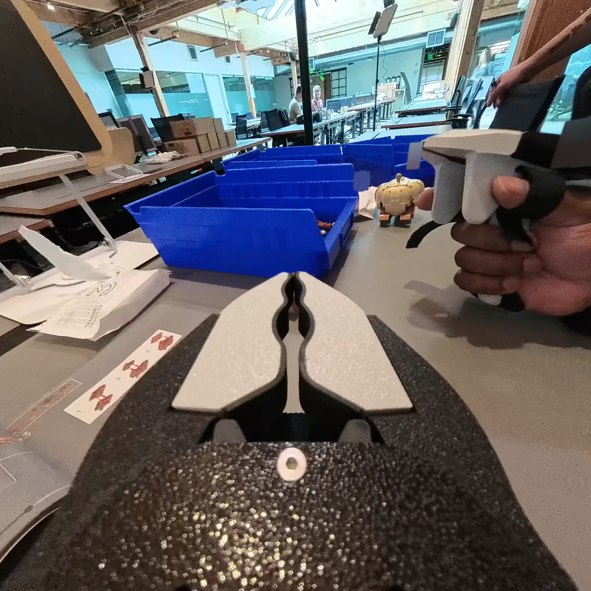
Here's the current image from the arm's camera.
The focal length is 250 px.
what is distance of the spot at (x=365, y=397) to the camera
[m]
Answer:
0.066 m.
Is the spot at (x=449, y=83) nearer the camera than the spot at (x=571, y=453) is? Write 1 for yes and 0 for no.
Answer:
0
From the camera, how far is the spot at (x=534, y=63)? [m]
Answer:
0.791 m.
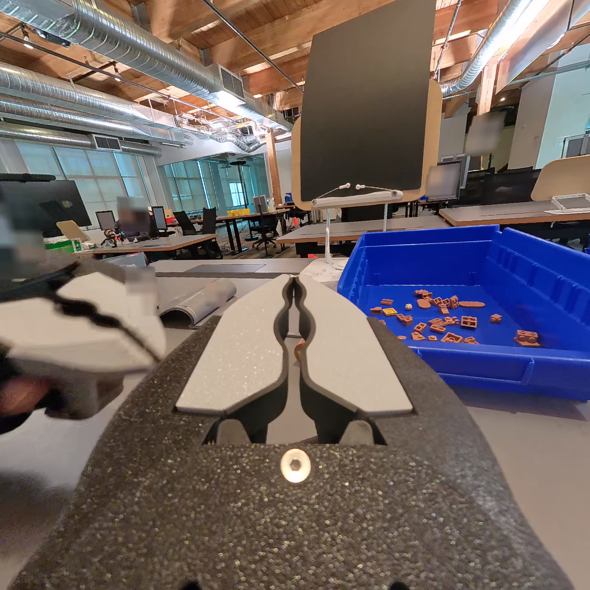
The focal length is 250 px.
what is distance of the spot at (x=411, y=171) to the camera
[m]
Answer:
0.527 m.
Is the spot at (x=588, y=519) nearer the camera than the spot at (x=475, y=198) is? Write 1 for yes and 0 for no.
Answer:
1
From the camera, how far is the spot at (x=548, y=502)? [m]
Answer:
0.145 m.
